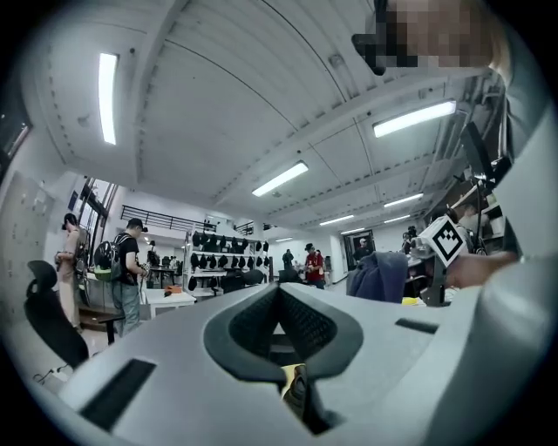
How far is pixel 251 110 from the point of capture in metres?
1.321

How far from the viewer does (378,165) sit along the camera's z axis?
7.450ft

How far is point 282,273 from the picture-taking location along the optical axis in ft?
6.230

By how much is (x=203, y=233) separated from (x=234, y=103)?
7.423ft

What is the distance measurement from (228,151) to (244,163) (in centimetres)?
38.0

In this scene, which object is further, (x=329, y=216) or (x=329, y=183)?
(x=329, y=216)

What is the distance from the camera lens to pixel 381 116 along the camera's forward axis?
4.130ft

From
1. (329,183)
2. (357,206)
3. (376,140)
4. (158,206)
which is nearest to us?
(376,140)

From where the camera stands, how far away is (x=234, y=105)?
1.235 metres

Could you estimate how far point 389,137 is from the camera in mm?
1570

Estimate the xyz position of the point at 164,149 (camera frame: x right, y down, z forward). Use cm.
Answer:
(-185.8, -117.4, 161.8)

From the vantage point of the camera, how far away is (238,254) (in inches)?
115.99

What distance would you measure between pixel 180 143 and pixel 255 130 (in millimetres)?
1189

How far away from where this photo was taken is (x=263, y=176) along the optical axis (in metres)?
2.636

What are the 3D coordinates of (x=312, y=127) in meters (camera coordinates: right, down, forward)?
(0.466, -1.217, 1.484)

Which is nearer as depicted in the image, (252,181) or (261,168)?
(261,168)

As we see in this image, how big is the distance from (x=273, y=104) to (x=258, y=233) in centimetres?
355.6
